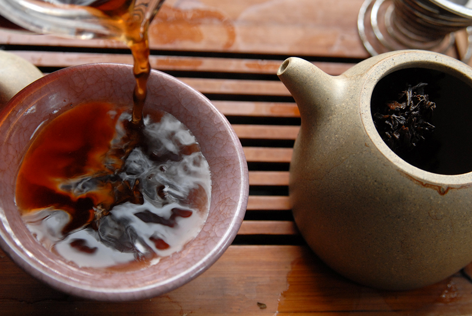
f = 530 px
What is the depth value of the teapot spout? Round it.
7 inches

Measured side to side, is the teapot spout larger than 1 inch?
no

